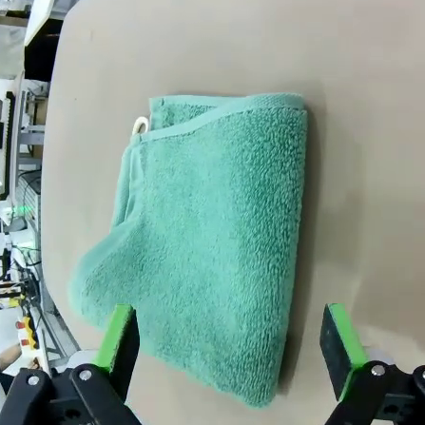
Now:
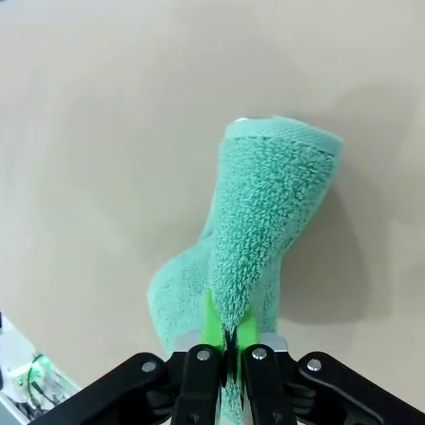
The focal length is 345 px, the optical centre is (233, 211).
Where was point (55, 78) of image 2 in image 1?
[125, 81]
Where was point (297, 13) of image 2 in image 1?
out of view
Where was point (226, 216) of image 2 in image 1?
moved
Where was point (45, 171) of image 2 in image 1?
hidden
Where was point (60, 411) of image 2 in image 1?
on the gripper
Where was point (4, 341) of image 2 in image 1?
hidden
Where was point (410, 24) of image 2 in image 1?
out of view
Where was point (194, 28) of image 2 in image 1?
out of view
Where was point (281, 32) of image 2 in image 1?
out of view
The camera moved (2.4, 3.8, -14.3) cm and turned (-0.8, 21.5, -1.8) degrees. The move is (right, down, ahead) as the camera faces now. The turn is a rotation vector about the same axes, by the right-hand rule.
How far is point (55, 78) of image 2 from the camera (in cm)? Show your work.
In image 1: (125, 81)
Lens distortion: too large to triangulate
Depth by eye ~ 41.0 cm
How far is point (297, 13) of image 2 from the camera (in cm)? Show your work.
In image 1: out of view, so can't triangulate
Depth by eye ~ 26.2 cm
